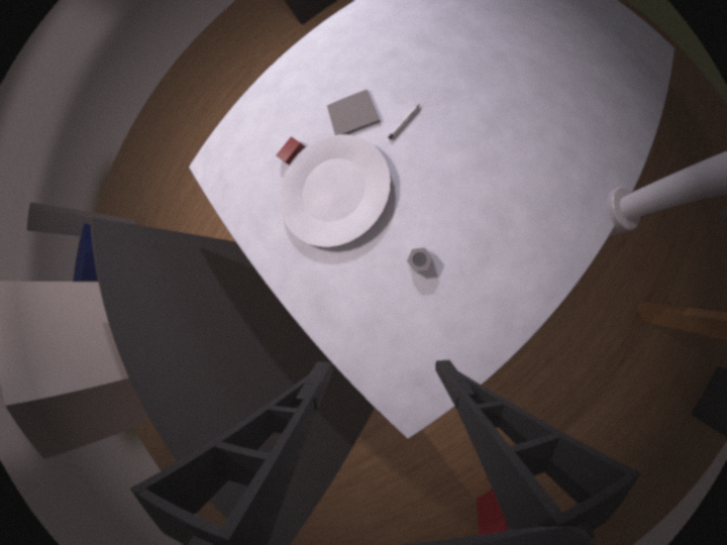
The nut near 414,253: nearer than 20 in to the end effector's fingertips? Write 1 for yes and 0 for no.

1

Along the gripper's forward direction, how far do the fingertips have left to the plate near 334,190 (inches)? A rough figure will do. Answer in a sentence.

The along-axis distance from the fingertips to the plate near 334,190 works out to 14 in.

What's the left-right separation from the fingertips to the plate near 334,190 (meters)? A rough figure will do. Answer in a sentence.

Lining my fingers up with the plate near 334,190 takes a sideways move of 0.09 m left.

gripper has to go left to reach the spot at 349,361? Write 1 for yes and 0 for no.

1

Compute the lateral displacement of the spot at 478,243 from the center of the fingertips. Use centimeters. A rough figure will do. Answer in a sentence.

The left/right displacement of the spot at 478,243 relative to the tool tip is 17 cm right.

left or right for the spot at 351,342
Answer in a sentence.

Relative to my fingers, the spot at 351,342 is on my left.

